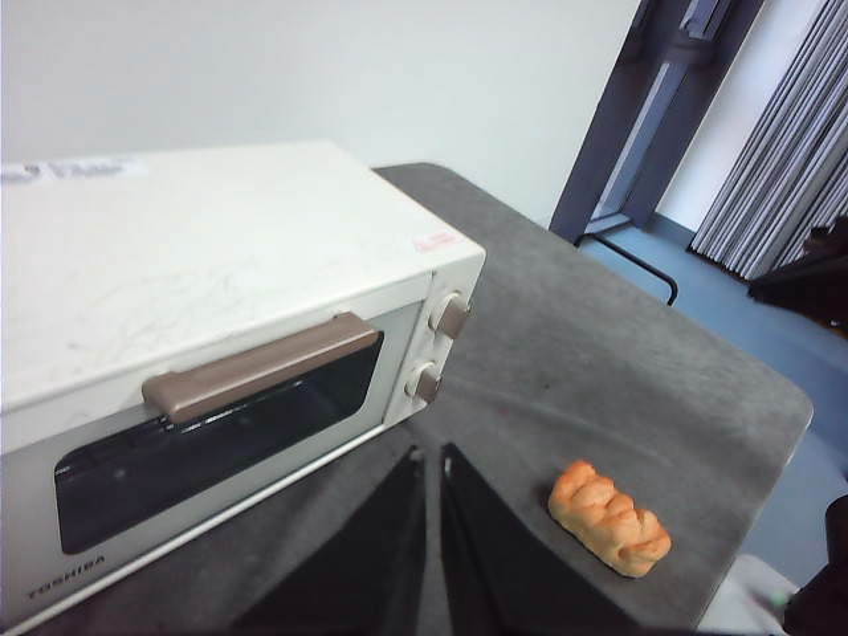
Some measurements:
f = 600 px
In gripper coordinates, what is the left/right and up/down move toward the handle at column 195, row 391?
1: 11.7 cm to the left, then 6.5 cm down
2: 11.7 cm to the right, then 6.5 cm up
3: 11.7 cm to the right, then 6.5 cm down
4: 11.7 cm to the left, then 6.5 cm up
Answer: 1
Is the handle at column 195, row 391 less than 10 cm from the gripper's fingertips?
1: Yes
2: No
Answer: 2
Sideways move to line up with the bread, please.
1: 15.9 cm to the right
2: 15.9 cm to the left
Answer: 1
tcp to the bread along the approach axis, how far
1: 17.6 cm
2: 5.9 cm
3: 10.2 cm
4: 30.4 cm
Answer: 4
